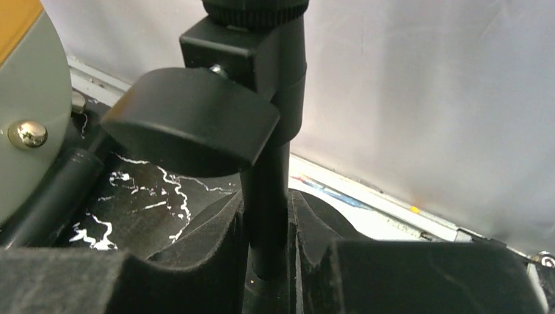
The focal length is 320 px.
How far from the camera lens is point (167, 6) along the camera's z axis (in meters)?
0.247

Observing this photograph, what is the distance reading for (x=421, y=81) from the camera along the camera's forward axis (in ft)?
0.577

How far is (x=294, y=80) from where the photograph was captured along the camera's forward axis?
81mm

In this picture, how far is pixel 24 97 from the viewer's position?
24.2 centimetres

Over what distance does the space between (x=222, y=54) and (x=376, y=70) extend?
0.142 metres

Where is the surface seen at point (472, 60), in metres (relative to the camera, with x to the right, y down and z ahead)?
(0.096, -0.047, 0.153)

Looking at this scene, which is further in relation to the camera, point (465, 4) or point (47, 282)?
point (465, 4)

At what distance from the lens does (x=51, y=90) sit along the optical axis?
268 mm

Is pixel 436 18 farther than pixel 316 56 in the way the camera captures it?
No

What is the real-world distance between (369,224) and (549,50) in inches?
5.84

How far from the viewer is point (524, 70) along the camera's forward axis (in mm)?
144

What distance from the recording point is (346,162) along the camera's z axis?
0.265 metres

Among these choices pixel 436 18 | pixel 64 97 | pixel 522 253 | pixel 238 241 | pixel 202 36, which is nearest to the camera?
pixel 202 36

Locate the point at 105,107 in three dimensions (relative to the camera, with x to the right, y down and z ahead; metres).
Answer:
(-0.178, -0.051, 0.333)

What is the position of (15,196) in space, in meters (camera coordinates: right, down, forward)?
(-0.192, 0.029, 0.234)

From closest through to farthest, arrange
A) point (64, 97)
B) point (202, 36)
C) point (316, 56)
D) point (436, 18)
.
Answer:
point (202, 36) → point (436, 18) → point (316, 56) → point (64, 97)

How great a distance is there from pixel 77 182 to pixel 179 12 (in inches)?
6.13

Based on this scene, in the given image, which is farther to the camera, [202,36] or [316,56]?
[316,56]

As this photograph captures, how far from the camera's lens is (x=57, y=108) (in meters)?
0.273

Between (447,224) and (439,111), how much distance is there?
10.3 centimetres

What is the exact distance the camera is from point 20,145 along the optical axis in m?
0.235

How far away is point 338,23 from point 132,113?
0.484ft

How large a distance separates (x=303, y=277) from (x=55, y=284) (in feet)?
0.175
